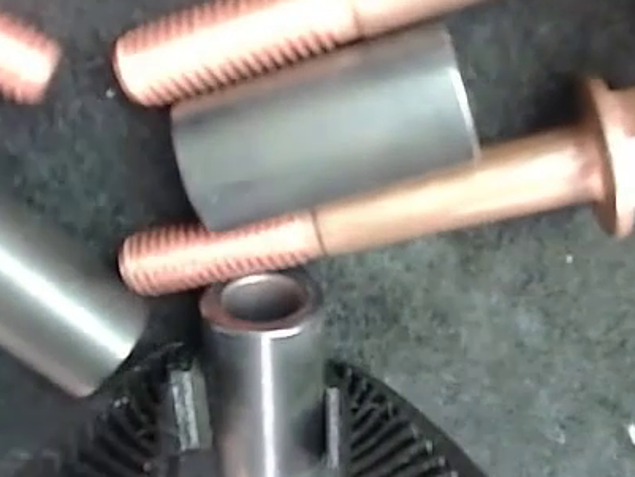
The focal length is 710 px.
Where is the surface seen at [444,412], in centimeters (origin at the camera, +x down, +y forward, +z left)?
(3.2, 13.2, -2.3)

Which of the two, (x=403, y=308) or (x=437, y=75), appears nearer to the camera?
(x=437, y=75)

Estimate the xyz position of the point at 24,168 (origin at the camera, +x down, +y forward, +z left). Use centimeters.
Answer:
(-1.1, 10.9, 4.5)

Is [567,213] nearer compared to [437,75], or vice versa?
[437,75]

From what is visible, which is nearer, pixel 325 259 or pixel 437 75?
pixel 437 75

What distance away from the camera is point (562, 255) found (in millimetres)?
117

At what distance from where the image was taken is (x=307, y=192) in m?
0.10

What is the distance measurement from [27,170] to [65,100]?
0.01m

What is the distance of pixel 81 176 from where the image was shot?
110 mm

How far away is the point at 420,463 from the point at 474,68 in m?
0.06

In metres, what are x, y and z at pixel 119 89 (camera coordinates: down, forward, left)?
(-0.022, 0.104, 0.029)

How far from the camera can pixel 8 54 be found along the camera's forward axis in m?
0.09

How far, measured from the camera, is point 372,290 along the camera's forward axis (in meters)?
0.12

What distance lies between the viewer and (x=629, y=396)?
131mm

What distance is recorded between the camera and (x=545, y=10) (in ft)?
0.33

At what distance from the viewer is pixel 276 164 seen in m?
0.10

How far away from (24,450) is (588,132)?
0.377ft

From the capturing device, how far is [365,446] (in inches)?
4.11

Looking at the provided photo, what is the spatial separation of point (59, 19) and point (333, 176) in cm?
4.3

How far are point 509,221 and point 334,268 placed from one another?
29mm

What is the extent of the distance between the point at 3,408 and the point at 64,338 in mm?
36
